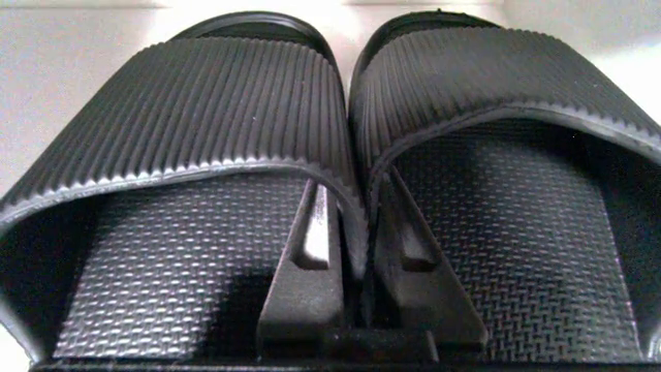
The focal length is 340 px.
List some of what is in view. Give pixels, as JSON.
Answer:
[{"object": "black slippers", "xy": [228, 114]}]

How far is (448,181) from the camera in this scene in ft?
0.46

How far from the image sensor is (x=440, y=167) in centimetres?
13.9

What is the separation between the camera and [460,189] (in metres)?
0.14

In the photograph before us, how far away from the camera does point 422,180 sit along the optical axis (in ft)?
0.45
